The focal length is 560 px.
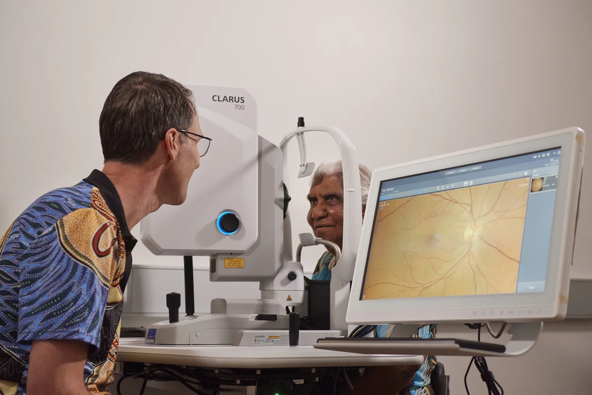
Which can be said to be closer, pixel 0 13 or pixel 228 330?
pixel 228 330

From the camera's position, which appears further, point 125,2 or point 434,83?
point 434,83

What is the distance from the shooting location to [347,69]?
279 cm

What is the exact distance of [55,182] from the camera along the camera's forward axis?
2.20 meters

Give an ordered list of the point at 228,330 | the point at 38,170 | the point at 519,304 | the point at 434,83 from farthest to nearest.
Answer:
the point at 434,83 > the point at 38,170 > the point at 228,330 > the point at 519,304

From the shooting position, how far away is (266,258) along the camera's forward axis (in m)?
1.59

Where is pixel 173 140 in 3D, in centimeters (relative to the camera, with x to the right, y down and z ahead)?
(-27, -13, 126)

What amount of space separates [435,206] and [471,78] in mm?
2114

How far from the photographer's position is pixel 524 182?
3.28 ft

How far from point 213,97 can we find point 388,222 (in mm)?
642

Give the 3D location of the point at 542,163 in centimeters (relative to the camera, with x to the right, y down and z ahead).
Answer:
(43, -6, 99)

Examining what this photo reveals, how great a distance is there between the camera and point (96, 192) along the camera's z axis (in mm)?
1039

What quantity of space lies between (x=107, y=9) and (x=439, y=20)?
1693 mm

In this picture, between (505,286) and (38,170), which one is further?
(38,170)

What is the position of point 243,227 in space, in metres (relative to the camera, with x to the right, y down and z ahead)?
(-0.14, 0.08, 1.51)

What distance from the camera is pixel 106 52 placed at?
2.33m

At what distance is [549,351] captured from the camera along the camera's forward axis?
9.67 ft

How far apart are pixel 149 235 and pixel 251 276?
31 centimetres

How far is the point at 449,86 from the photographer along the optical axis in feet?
9.77

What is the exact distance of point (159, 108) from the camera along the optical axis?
4.04 feet

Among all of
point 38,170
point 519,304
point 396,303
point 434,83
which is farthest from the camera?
point 434,83

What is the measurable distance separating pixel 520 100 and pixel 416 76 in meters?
0.64

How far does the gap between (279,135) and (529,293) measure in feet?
5.79
